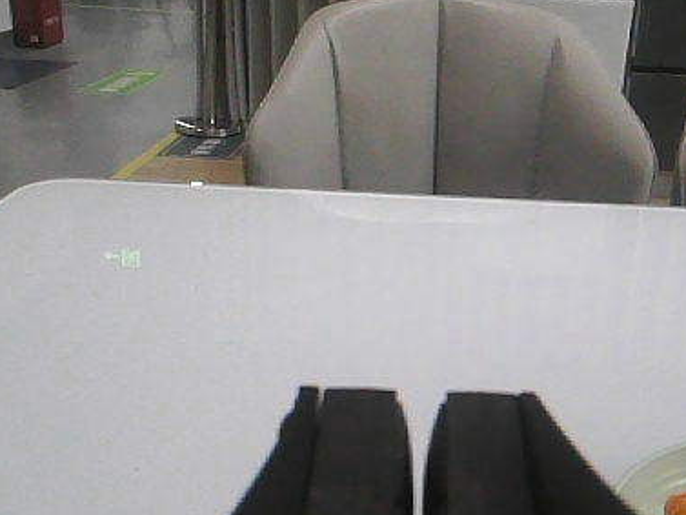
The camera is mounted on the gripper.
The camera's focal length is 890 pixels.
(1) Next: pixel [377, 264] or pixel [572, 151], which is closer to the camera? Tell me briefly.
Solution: That's pixel [377, 264].
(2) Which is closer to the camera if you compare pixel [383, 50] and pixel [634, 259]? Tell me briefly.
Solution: The nearer one is pixel [634, 259].
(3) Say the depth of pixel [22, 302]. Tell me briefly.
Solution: The camera is 25.0 inches from pixel [22, 302].
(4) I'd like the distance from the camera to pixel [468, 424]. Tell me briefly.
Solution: Around 3.9 inches.
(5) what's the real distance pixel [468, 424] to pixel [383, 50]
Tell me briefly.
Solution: Roughly 41.7 inches.
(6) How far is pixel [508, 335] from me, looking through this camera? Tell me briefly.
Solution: Maybe 23.4 inches.
